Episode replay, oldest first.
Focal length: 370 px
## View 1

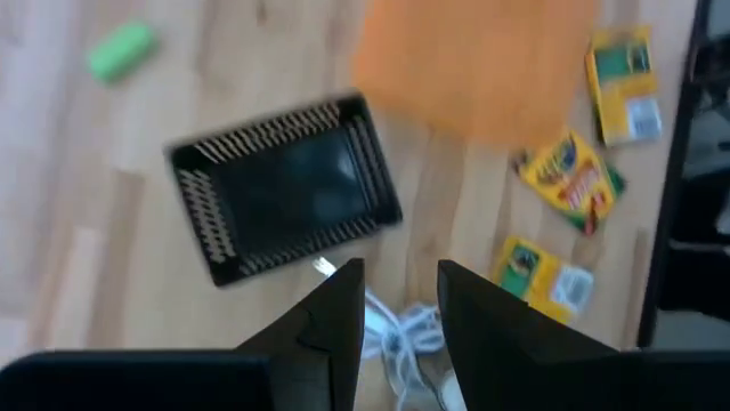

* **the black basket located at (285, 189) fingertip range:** 23.7 cm
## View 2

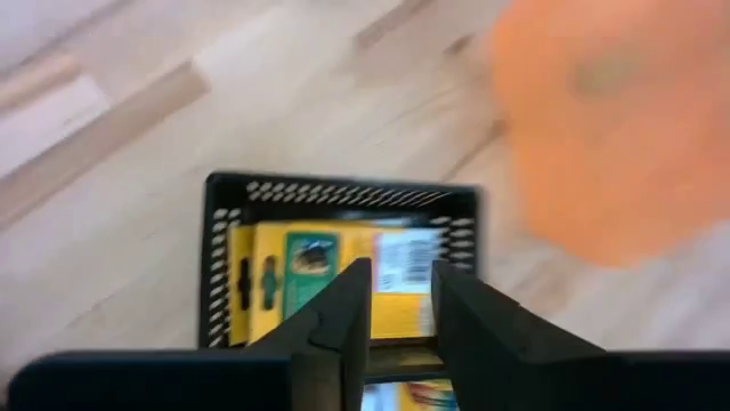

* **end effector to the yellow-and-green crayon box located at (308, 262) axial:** 9.8 cm
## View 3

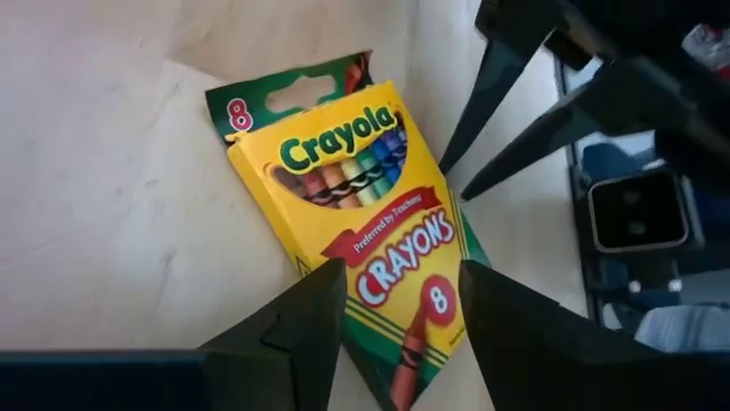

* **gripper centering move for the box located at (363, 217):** 1.2 cm left, 1.1 cm up
